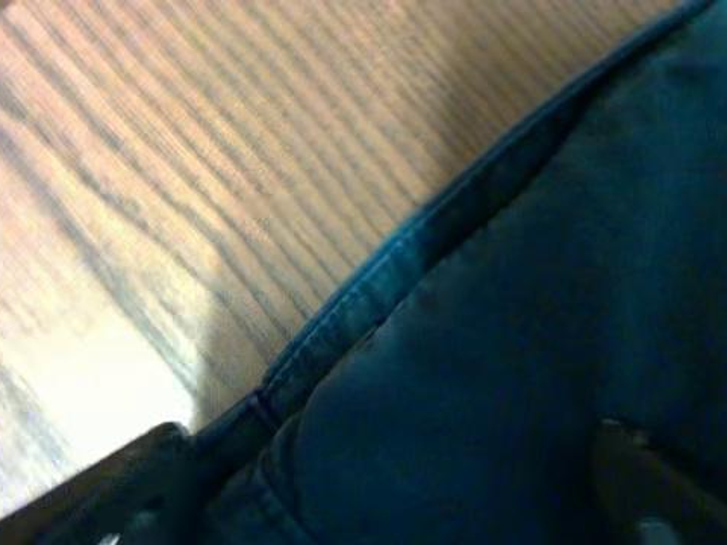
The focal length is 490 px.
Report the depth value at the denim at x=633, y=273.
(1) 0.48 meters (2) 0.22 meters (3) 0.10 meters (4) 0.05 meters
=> (3)
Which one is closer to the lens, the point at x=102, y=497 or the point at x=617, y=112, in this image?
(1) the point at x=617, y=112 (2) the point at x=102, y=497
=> (2)
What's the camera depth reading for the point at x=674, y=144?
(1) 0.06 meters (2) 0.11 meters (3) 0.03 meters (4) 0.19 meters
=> (2)
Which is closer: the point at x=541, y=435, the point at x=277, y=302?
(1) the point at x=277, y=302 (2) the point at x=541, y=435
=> (2)
